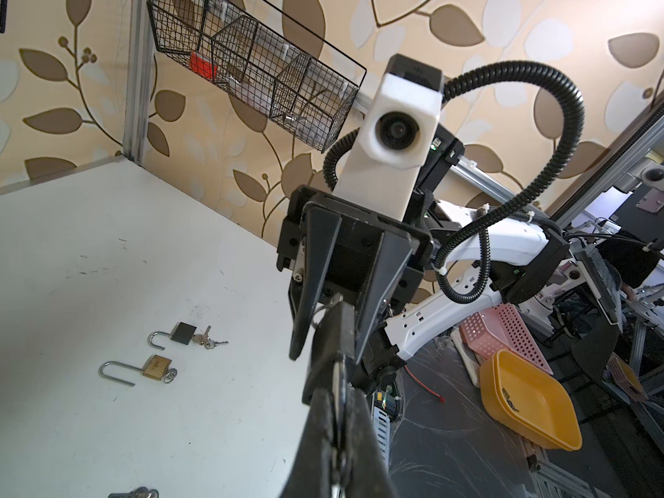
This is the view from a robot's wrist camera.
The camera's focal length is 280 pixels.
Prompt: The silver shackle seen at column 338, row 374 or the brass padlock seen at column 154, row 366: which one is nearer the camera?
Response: The silver shackle.

